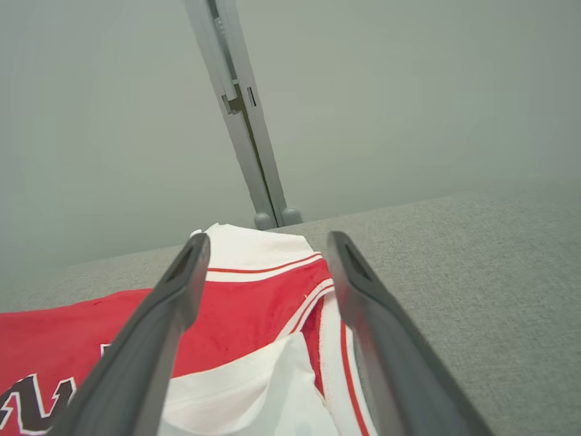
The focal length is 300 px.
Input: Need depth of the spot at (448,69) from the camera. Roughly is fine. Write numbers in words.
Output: Fifty-two centimetres
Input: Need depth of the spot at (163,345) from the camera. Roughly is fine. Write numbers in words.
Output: Seven centimetres
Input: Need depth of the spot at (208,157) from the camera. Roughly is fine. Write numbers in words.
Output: Sixty-one centimetres
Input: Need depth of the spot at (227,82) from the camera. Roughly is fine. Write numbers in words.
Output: Fifty-four centimetres
